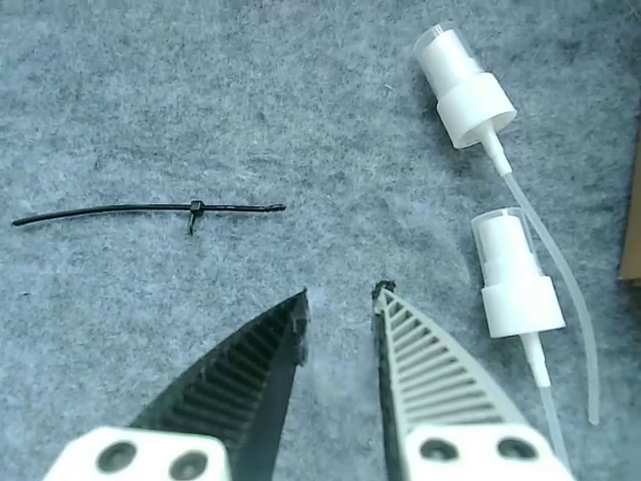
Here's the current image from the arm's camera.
From the camera's viewpoint, the farther of the long thin dip tube at column 550, row 242 and point column 279, row 325 is the long thin dip tube at column 550, row 242.
From the camera's viewpoint, the closer of point column 616, row 466 and point column 85, row 319 is point column 616, row 466.
Between point column 279, row 325 and the long thin dip tube at column 550, row 242, the distance is 10.3 cm.
The camera is separated from point column 601, row 178 by 16.3 cm.
The real-world distance between point column 601, row 178 and point column 616, row 466 is approximately 9.8 cm.
When point column 623, row 396 and point column 155, row 132 are compared by camera distance, the farther is point column 155, row 132.
Point column 477, row 327 is at a depth of 16.0 cm.
Straight-line distance, point column 623, row 396 to point column 155, row 132: 19.7 cm.
